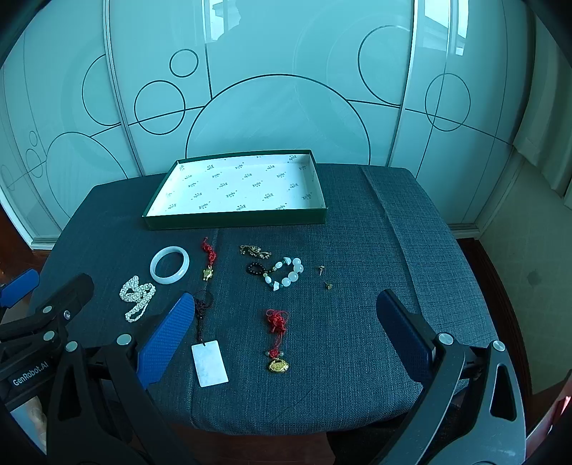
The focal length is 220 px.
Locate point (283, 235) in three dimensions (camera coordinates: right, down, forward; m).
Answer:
(-0.004, 0.004, 0.358)

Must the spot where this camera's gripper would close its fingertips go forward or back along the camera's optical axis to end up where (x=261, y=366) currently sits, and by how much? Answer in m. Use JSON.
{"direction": "forward", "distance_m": 0.090}

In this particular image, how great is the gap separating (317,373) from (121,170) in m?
0.726

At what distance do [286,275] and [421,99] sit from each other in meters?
0.567

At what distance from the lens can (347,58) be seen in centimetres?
35.5

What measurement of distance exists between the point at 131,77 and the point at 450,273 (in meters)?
0.801

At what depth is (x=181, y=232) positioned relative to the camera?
36.2cm

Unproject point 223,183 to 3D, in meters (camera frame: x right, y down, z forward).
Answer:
(-0.137, -0.108, 0.460)

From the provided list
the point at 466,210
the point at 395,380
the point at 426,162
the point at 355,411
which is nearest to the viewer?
the point at 355,411

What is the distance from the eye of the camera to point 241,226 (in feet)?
1.207

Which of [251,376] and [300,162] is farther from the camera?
[300,162]

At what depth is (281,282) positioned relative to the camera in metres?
0.297

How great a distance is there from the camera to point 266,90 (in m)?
0.416

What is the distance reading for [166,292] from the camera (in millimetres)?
280

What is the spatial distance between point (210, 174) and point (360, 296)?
16.29 inches

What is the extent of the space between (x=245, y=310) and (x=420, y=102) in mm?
636

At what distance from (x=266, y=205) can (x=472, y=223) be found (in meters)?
1.009

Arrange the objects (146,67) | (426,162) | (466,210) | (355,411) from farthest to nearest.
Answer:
(466,210)
(426,162)
(146,67)
(355,411)

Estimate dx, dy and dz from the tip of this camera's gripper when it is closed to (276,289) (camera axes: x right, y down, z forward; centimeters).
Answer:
(-1.3, 3.9, 15.9)

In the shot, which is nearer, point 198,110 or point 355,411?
point 355,411

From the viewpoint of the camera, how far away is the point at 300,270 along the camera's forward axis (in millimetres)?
303

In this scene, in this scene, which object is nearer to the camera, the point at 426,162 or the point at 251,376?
the point at 251,376

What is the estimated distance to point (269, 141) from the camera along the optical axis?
51.1 centimetres

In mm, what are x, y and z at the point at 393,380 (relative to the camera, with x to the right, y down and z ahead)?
(129, 178, 199)

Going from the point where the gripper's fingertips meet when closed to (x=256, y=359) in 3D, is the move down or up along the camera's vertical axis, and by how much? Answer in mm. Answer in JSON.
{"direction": "down", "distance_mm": 111}

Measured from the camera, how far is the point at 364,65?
365 mm

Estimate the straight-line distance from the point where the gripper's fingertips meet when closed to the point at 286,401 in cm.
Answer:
16.2
